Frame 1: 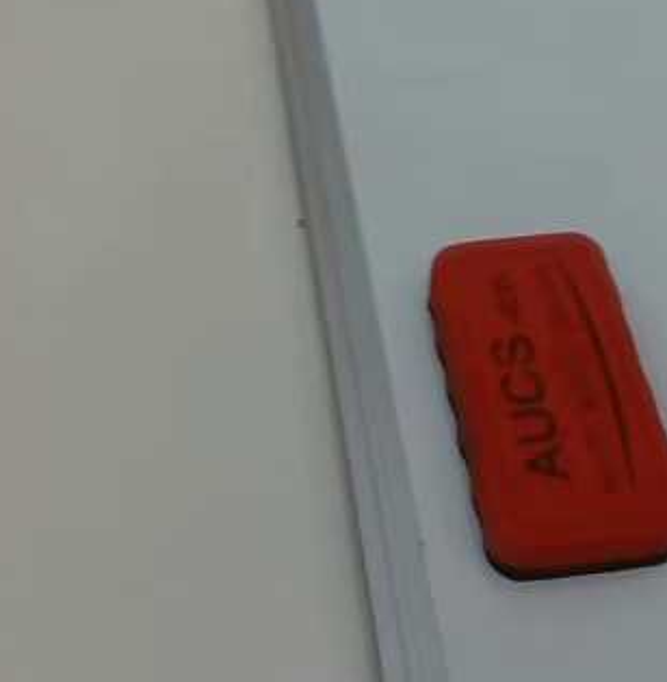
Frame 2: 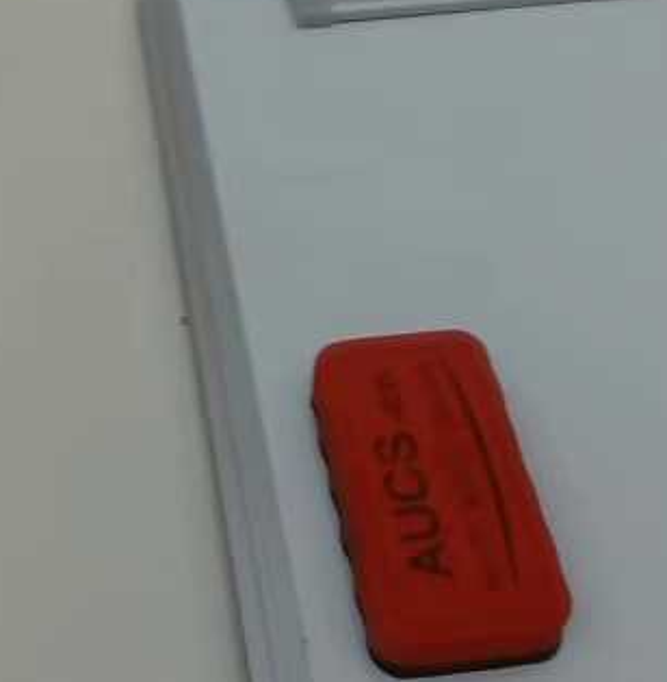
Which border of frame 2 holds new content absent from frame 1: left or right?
Right.
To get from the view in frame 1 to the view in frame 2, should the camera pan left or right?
Right.
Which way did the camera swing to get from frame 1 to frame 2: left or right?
Right.
